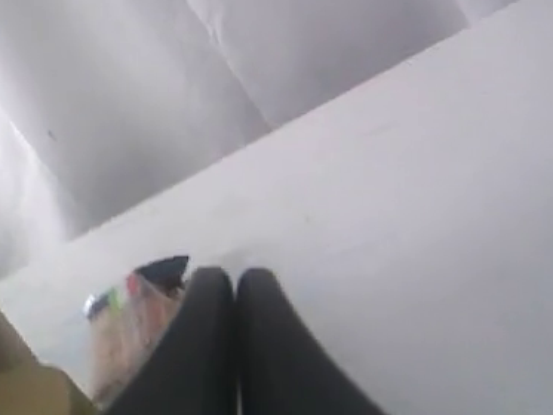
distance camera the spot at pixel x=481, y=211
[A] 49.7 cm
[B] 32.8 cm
A
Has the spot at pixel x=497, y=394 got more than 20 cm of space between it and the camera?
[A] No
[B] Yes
B
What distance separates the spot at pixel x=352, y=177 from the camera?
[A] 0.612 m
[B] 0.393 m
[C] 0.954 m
A
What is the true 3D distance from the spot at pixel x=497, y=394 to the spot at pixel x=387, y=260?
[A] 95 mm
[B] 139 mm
B
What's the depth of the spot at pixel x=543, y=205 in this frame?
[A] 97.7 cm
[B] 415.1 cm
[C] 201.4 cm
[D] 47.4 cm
D
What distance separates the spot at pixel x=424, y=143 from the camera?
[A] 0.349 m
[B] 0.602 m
B
